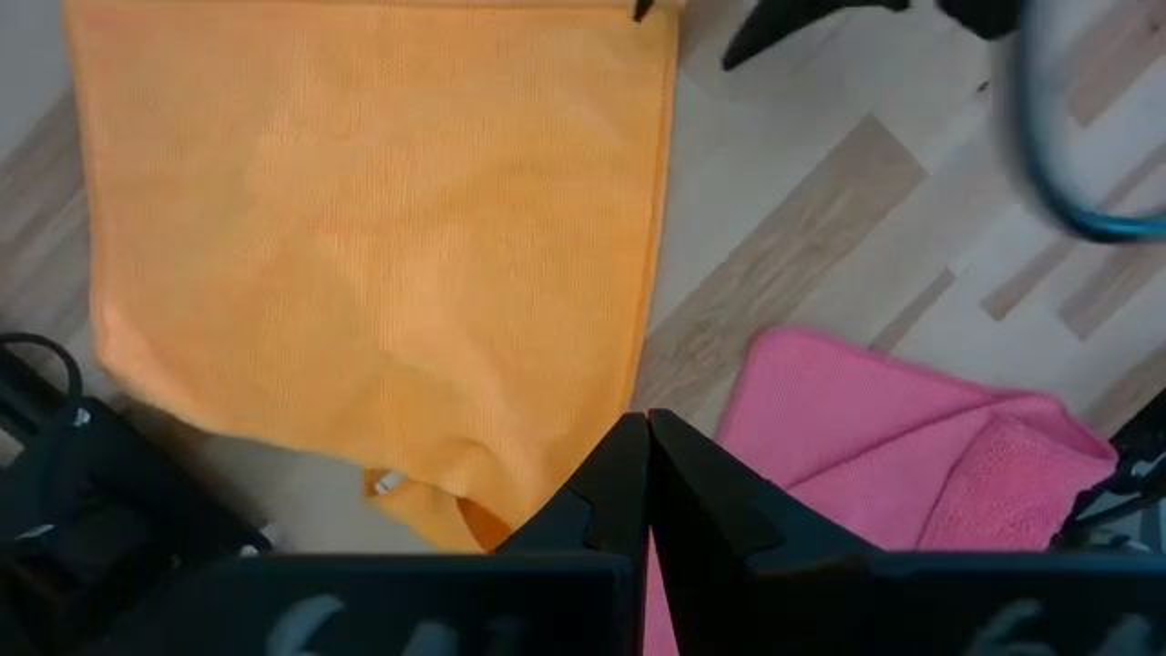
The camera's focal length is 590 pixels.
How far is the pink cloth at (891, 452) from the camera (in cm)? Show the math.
Real size ≈ 19.1 cm
Edges: (728, 410), (1073, 500)
Size in the image = √((1073 − 728)² + (500 − 410)²) = 357 px
Distance from the camera = focal length × real size ÷ size in the image = 590 × 19.1 ÷ 357 = 31.6 cm
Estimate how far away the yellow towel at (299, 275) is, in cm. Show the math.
Real size ≈ 29.0 cm
Edges: (93, 275), (653, 275)
Size in the image = 653 − 93 = 560 px
Distance from the camera = focal length × real size ÷ size in the image = 590 × 29.0 ÷ 560 = 30.6 cm
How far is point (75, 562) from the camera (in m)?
0.251
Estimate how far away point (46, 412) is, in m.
0.298
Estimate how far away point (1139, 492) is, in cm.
31.9
